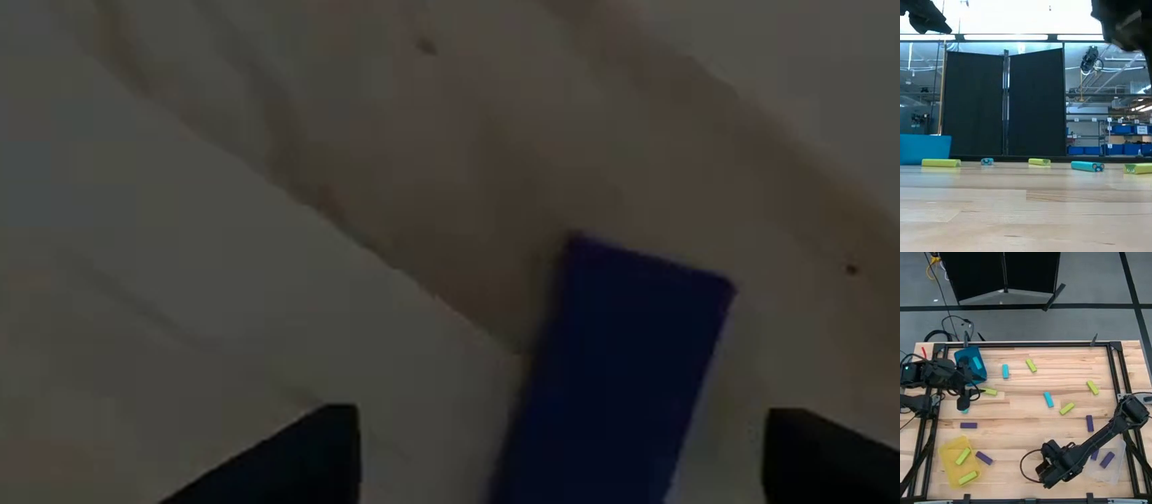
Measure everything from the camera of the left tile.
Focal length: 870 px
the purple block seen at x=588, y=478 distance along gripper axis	2 centimeters.
